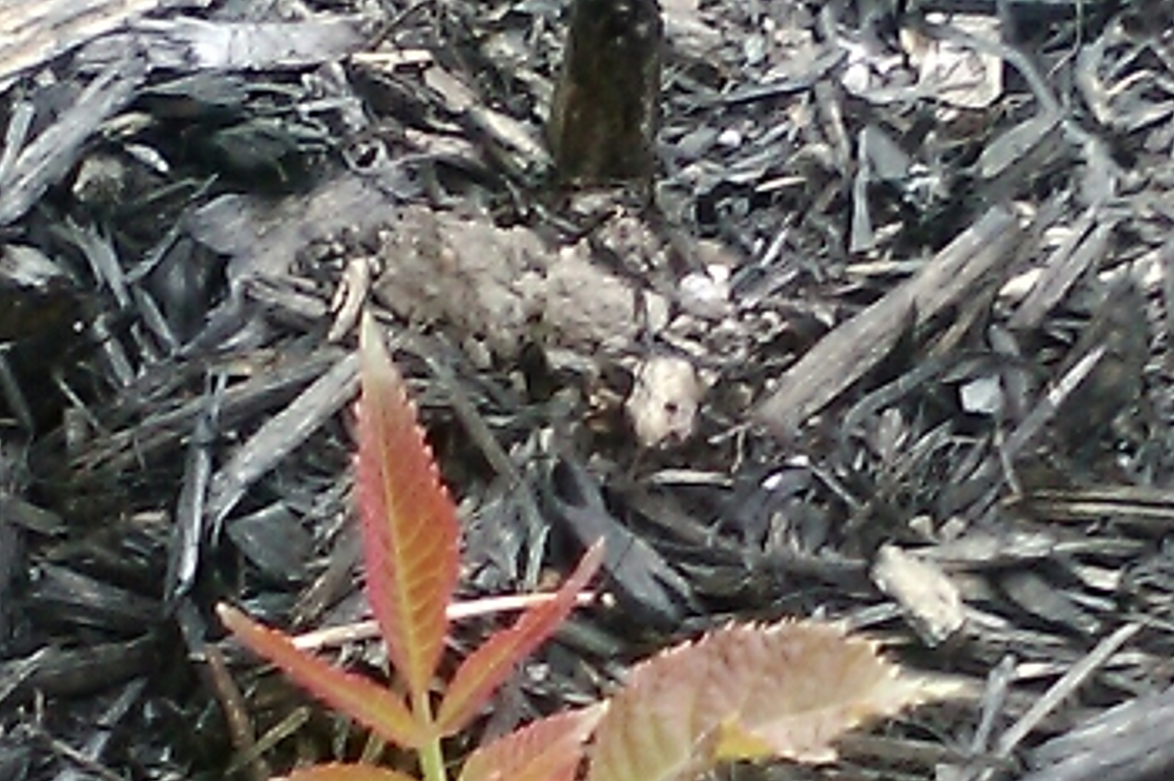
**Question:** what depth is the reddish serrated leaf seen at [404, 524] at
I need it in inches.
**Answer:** 17.8

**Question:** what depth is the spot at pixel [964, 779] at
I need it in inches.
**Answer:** 23.9

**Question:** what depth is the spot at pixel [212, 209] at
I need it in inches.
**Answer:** 27.3

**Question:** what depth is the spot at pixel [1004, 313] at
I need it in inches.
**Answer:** 27.2

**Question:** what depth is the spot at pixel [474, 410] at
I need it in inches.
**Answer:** 25.6

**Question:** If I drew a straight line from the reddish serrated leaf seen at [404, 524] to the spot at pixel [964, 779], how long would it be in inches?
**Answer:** 7.4

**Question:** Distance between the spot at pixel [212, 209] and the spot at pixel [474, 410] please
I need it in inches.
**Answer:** 3.4

